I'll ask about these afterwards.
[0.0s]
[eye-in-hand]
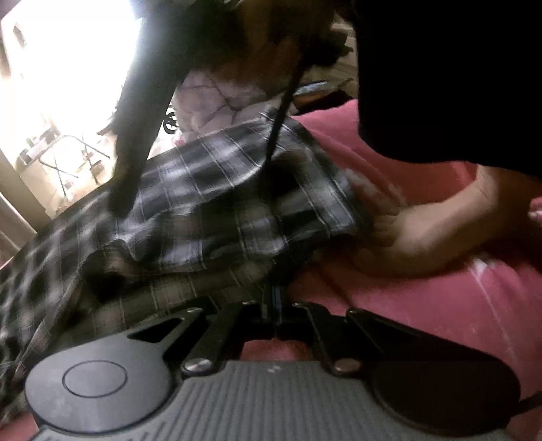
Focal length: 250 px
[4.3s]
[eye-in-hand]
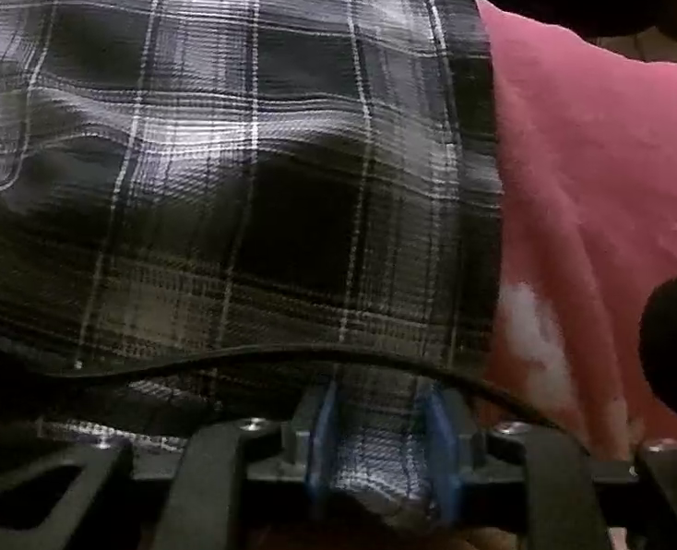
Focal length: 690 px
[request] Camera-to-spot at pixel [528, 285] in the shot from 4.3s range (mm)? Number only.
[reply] 189
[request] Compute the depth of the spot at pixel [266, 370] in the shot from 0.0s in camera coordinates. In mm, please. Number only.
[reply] 61
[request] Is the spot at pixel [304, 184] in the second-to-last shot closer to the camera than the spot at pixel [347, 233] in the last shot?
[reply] No.
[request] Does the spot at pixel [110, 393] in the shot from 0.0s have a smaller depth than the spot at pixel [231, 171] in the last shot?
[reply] Yes.
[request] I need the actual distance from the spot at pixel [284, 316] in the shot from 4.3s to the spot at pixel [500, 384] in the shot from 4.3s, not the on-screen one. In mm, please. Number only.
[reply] 59
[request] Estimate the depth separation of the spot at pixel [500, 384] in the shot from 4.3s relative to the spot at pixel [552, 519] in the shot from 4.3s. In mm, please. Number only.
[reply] 101
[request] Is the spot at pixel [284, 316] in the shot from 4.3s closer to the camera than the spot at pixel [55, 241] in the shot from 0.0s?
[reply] Yes.
